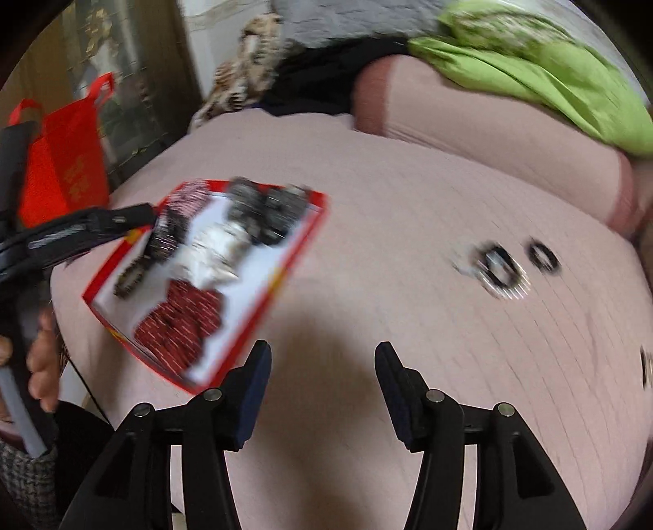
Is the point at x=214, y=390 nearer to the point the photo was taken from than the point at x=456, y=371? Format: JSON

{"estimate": true}

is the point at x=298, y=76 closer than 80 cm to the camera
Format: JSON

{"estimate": true}

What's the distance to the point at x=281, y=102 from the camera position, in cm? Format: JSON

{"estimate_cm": 58.8}

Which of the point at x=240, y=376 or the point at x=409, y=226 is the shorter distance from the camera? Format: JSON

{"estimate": "point at x=240, y=376"}

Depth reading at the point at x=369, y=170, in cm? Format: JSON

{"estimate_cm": 38.0}

